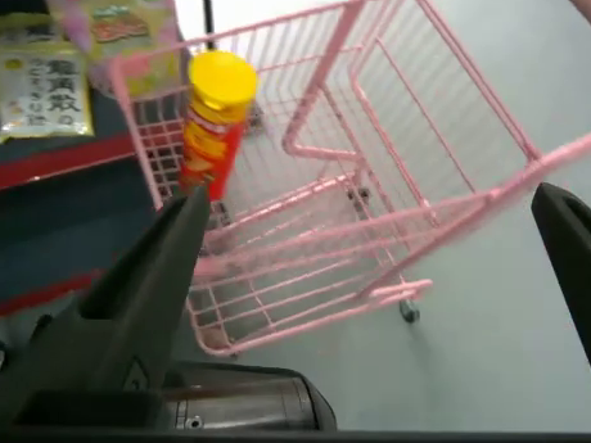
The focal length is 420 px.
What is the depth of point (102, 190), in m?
1.049
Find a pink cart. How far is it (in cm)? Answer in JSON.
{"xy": [410, 135], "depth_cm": 159.5}
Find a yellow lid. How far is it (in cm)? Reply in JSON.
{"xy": [222, 75], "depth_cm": 41.7}
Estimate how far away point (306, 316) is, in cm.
112.9
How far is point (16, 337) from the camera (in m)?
0.967
